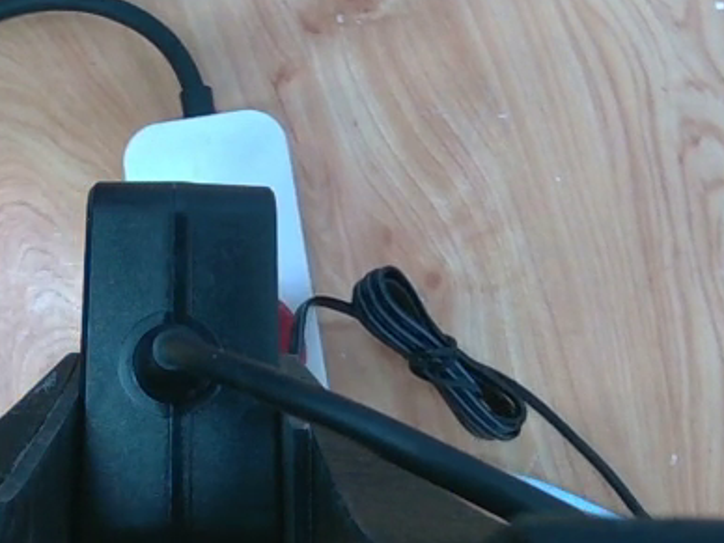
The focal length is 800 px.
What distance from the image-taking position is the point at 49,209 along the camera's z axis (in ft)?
0.775

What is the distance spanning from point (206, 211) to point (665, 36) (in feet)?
0.652

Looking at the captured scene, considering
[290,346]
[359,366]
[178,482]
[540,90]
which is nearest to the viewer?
[178,482]

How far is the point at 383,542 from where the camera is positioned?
6.5cm

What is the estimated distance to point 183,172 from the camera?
21.4 centimetres

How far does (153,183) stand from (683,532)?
10.5cm

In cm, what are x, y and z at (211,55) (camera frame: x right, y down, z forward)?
(-4.8, -6.9, 25.0)

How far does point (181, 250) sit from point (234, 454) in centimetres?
3.2

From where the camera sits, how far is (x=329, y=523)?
80mm

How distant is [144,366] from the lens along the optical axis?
117 millimetres

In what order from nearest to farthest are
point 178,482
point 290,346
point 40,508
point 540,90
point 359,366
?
point 40,508, point 178,482, point 290,346, point 359,366, point 540,90

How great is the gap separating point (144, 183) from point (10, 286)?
5.05 inches

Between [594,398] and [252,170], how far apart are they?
121mm

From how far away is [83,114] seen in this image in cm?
24.2

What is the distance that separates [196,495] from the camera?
0.373ft

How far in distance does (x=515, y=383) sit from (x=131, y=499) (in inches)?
6.09

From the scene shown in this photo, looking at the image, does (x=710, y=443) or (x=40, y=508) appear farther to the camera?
(x=710, y=443)

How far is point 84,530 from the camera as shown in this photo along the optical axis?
11.0 centimetres

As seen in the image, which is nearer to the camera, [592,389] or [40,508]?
[40,508]

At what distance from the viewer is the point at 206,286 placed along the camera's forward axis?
12.2 centimetres

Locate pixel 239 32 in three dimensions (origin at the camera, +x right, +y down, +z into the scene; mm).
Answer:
(-39, -76, 253)

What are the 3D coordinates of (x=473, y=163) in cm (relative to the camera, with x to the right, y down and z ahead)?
(3.3, -3.3, 25.7)
